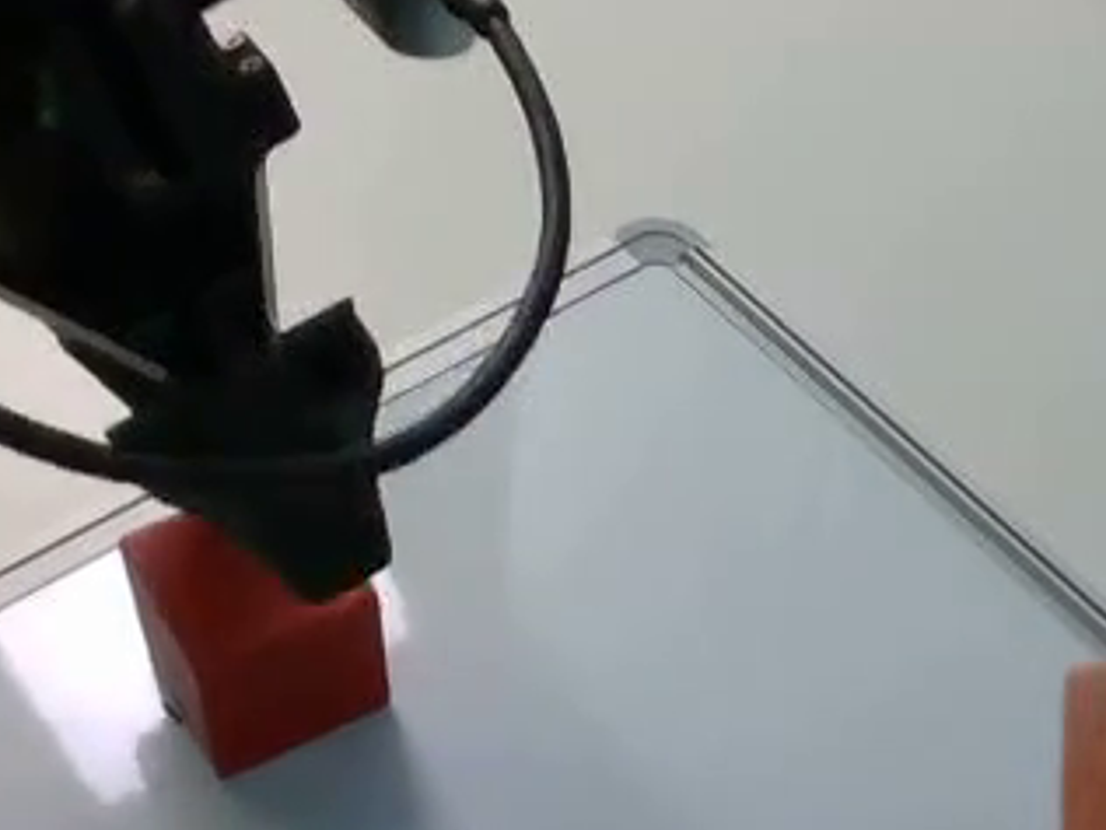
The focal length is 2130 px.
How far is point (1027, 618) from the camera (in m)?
0.62
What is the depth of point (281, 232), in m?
0.69
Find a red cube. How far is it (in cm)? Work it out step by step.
Position in the image: (260, 646)
Endpoints: (150, 661), (380, 598)
Apparent size = √((380 − 150)² + (661 − 598)²) = 238 px
Actual size ≈ 6.4 cm
Depth = focal length × actual size ÷ apparent size = 2130 × 6.4 ÷ 238 = 57.3 cm
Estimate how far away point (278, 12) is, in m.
0.76
